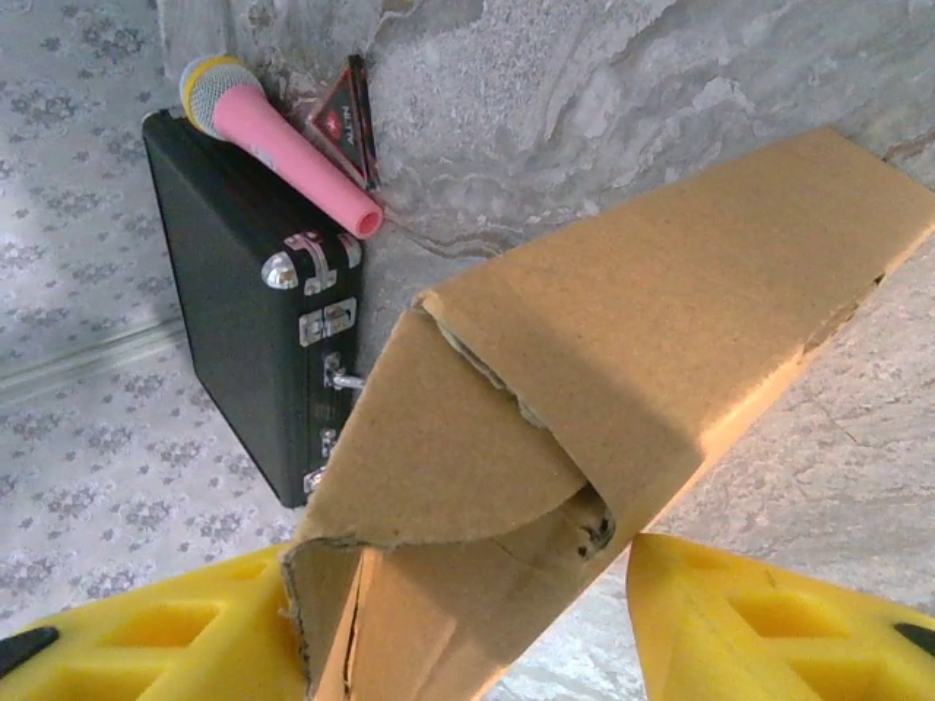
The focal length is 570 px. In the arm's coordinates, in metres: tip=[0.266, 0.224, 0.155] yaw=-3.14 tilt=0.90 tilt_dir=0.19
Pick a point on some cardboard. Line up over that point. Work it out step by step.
Cardboard: pixel (557, 390)
Going straight down, the gripper lands at: (840, 300)
Gap right in the image ≈ 0.007 m (measured parallel to the ground, though from here the point appears left of the landing spot)
Gap up in the image ≈ 0.037 m (measured parallel to the ground, though from here the point appears below the landing spot)
Image right, in the arm's axes = (cos(yaw), sin(yaw)) = (cos(-3.14), sin(-3.14)) = (-1.000, -0.002)
Image up, in the arm's axes = (-sin(yaw), cos(yaw)) = (0.002, -1.000)
Move = gap right · image right + gap up · image up = 0.007 · (-1.000, -0.002) + 0.037 · (0.002, -1.000) = (-0.007, -0.037) m
Goal = tip + move = (0.266, 0.224) + (-0.007, -0.037) = (0.259, 0.187) m
Length of the move = √((-0.007)² + (-0.037)²) = 0.038 m
Lined up before the move (within 0.02 m)? 0.038 ≥ 0.02, so no
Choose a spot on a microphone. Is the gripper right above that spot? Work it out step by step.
Microphone: pixel (225, 102)
Going straight down, the gripper lands at: (840, 300)
Gap right in the image ≈ -0.345 m
Gap up in the image ≈ 0.018 m
Image right, in the arm's axes = (cos(yaw), sin(yaw)) = (cos(-3.14), sin(-3.14)) = (-1.000, -0.002)
Image up, in the arm's axes = (-sin(yaw), cos(yaw)) = (0.002, -1.000)
Move = gap right · image right + gap up · image up = -0.345 · (-1.000, -0.002) + 0.018 · (0.002, -1.000) = (0.345, -0.017) m
Goal = tip + move = (0.266, 0.224) + (0.345, -0.017) = (0.611, 0.207) m
Length of the move = √(0.345² + (-0.017)²) = 0.345 m
Lined up (within 0.02 m)? 0.345 ≥ 0.02, so no
